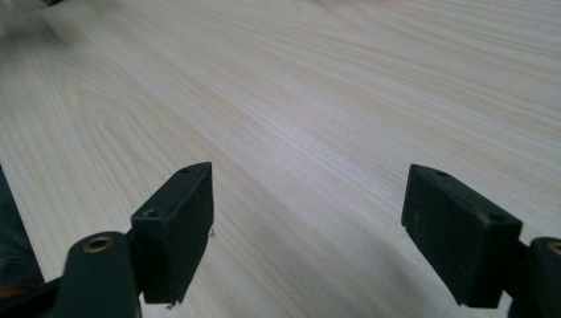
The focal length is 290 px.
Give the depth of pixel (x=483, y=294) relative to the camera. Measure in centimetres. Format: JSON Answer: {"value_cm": 6.6}
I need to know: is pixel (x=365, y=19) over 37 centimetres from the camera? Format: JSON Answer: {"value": false}
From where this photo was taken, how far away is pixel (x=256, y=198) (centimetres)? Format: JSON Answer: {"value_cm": 14.4}
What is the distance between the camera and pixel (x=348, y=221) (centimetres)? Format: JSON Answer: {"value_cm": 12.8}
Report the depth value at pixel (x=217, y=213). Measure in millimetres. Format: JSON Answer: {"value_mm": 144}
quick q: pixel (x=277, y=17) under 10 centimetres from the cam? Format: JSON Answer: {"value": false}
